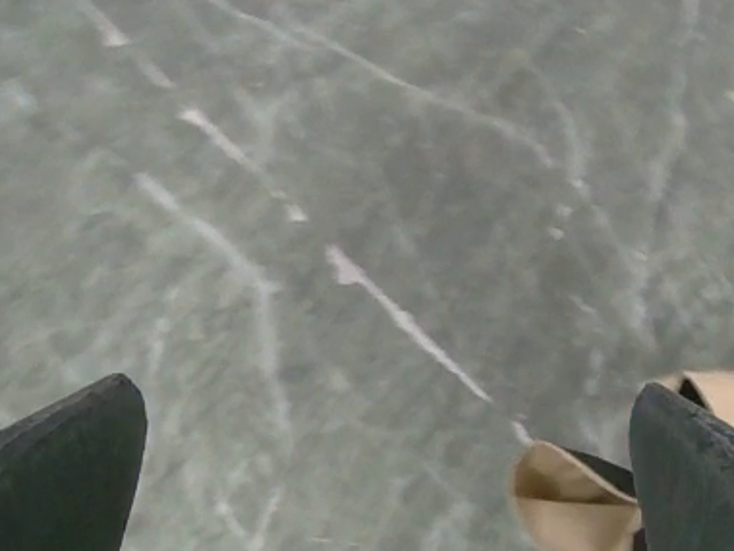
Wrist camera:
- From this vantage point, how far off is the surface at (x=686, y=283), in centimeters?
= 31.9
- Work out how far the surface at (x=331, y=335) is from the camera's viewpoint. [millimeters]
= 358
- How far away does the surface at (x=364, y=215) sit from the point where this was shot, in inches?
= 14.7
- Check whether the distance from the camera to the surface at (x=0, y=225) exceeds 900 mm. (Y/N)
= N
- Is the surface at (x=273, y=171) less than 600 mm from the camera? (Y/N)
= Y
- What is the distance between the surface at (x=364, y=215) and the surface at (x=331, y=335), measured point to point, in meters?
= 0.056
